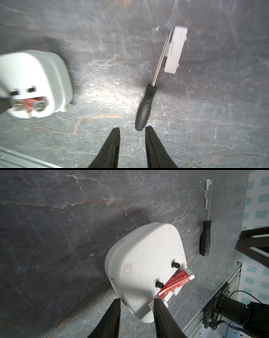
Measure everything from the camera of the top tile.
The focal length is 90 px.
To reach the screwdriver at [144, 107], the hand has to go right.
Aligning the claw with the cover at [175, 49] in the gripper's own frame takes 59 mm right and 66 mm up.
Moving straight along its axis, the tool tip reaches the level of the screwdriver at [144, 107] after 55 mm.
